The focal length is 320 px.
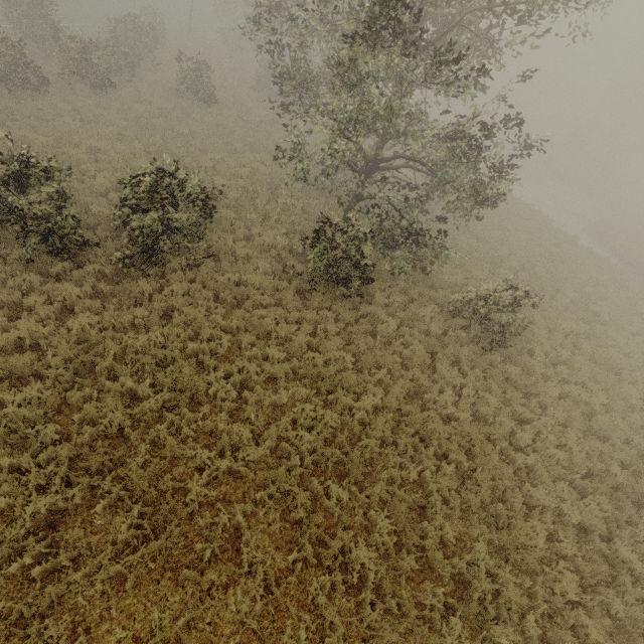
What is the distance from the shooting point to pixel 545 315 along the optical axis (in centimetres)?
1441

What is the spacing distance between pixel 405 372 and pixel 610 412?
787cm

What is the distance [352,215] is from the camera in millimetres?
10000

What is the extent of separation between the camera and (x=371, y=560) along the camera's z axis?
596 centimetres

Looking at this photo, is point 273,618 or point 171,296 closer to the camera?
point 273,618

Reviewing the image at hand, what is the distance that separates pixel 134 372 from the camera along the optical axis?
7156 millimetres

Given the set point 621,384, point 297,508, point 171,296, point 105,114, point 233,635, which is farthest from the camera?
point 105,114

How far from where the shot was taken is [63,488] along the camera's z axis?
17.6 ft

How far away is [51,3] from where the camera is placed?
19.1 m

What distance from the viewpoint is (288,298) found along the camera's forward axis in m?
10.0

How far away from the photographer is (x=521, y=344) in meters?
11.8

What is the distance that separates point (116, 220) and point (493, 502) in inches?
510

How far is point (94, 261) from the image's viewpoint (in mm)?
9250

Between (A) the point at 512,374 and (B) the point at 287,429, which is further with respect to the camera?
(A) the point at 512,374

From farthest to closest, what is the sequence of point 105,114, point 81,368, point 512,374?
1. point 105,114
2. point 512,374
3. point 81,368

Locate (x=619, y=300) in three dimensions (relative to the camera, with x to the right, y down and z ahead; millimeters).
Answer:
(16478, -1199, 17844)

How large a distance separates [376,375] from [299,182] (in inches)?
501

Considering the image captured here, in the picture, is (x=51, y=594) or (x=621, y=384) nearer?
(x=51, y=594)

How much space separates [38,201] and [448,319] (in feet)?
41.5
